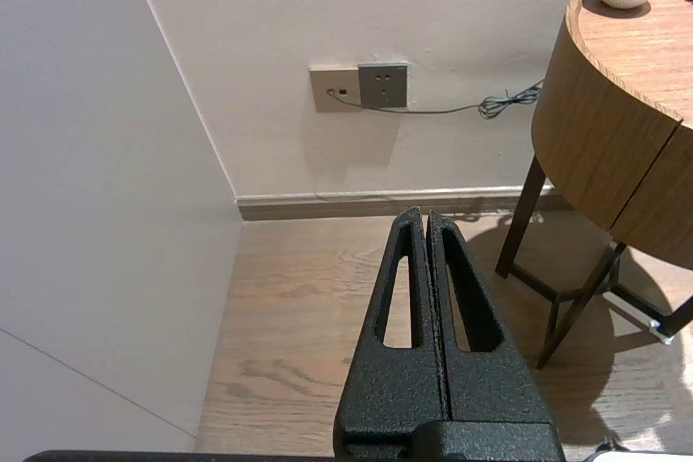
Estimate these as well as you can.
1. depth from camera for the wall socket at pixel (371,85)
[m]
It's about 0.76 m away.
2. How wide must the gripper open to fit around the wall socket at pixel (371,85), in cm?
That'd be about 7 cm.
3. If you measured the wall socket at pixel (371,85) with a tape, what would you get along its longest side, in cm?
I'd put the wall socket at pixel (371,85) at 17 cm.
